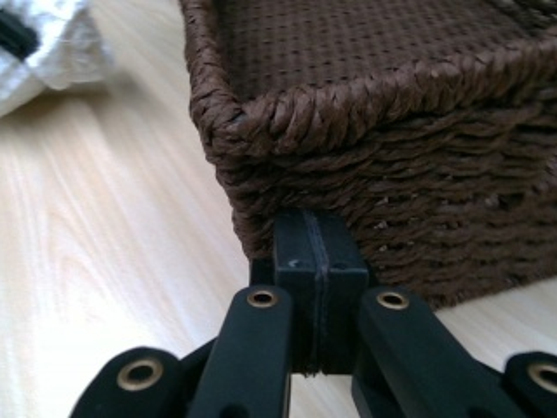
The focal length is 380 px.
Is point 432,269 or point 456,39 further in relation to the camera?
point 456,39

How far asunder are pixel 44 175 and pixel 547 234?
0.287m

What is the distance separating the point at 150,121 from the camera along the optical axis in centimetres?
27.9

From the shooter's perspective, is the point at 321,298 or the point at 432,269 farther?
the point at 432,269

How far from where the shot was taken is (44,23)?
0.240m

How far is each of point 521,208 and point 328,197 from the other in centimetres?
8.8

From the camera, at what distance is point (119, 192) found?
0.236m

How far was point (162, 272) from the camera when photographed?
19.6 centimetres

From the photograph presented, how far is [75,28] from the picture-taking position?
242 millimetres

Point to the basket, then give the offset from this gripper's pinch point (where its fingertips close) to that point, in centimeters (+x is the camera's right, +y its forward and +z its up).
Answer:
(437, 175), offset (3.5, -1.6, 1.5)

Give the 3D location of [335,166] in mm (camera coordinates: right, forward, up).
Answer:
(13, 87, 10)

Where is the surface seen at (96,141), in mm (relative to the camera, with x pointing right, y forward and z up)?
(-132, 270, 49)

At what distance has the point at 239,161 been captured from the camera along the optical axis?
0.084 m

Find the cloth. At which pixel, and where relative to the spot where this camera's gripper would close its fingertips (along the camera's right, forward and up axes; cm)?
[11, 60], offset (-19.0, 14.1, 10.9)

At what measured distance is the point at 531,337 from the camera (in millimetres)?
161

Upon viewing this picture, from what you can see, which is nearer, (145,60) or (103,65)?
(103,65)

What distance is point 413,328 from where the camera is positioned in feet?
0.203

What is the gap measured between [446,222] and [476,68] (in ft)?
0.188
